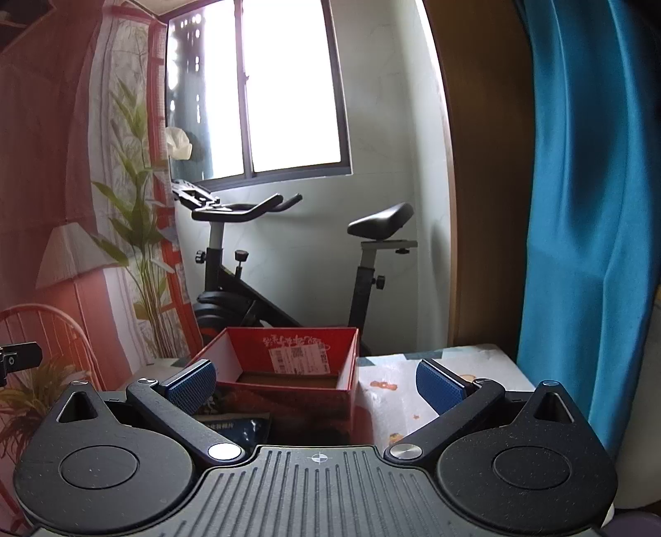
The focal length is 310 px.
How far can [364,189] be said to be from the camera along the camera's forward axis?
1291 millimetres

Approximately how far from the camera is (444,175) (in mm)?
796

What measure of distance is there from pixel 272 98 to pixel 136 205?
3.176 ft

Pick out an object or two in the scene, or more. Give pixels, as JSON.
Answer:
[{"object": "blue curtain", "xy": [587, 207]}]

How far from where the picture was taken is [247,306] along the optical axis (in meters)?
1.174

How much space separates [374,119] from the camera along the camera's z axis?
119.6 cm

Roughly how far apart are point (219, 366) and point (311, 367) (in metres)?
0.203

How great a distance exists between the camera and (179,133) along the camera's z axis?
1.335 m

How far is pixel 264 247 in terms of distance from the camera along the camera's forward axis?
1415 mm

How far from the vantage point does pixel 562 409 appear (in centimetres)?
6.8

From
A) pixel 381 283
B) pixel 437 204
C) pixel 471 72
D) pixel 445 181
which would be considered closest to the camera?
pixel 471 72

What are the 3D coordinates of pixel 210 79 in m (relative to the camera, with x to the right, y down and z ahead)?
(-0.601, -1.168, 1.363)

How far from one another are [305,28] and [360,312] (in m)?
1.490

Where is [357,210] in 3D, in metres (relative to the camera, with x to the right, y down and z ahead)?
(0.175, -0.339, 1.319)

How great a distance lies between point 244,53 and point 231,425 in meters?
1.712

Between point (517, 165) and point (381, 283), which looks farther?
point (381, 283)

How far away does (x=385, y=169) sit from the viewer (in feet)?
4.115

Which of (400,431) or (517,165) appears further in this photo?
(517,165)
